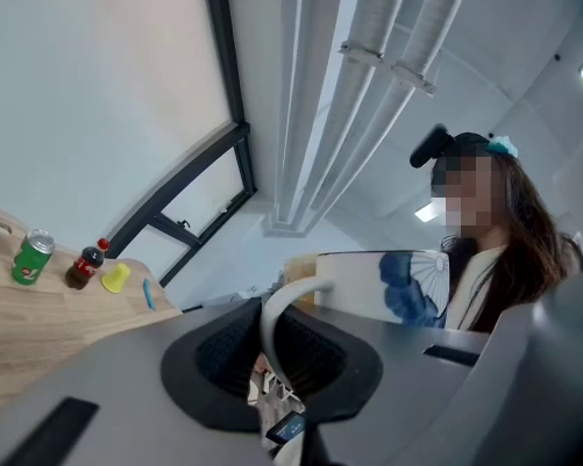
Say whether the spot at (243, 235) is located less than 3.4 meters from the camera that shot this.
Yes.
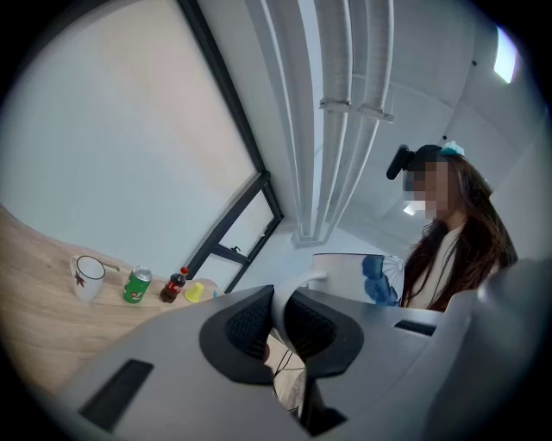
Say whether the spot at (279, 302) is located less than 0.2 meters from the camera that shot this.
Yes.
